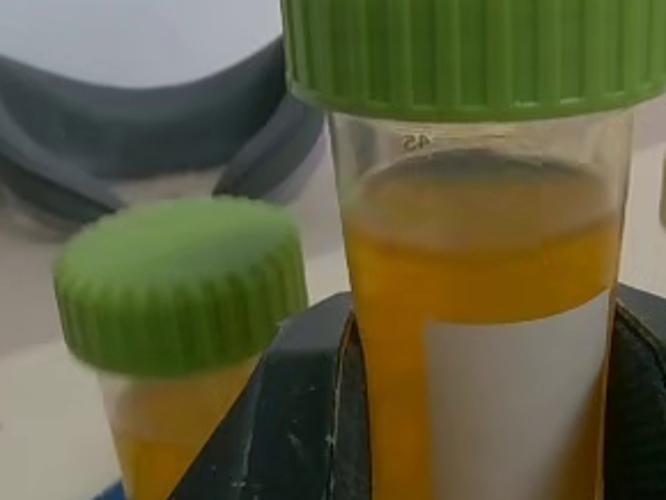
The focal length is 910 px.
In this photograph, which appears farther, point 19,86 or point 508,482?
point 19,86

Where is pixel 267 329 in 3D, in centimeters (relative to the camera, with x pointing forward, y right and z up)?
(13.3, -0.9, -1.2)

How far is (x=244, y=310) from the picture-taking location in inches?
5.10

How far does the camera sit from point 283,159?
46.1 centimetres

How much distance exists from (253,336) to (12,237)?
35.6cm

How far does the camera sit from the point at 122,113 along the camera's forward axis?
0.511 m

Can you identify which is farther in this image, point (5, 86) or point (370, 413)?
point (5, 86)

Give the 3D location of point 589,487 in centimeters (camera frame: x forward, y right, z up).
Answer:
(8.9, 2.6, -2.4)

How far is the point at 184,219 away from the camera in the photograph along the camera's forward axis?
15.0 centimetres

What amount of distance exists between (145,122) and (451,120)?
45.9 centimetres

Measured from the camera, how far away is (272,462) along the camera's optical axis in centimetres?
6.9

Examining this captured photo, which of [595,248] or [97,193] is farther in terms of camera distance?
[97,193]

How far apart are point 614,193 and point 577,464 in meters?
0.027

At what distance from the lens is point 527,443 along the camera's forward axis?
8.3cm

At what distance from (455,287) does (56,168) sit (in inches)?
15.56

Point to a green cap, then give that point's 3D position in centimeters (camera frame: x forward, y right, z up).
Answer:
(483, 26), at (6.8, 1.2, 1.7)

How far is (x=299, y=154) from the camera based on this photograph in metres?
0.471

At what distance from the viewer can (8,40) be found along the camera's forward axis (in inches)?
19.56
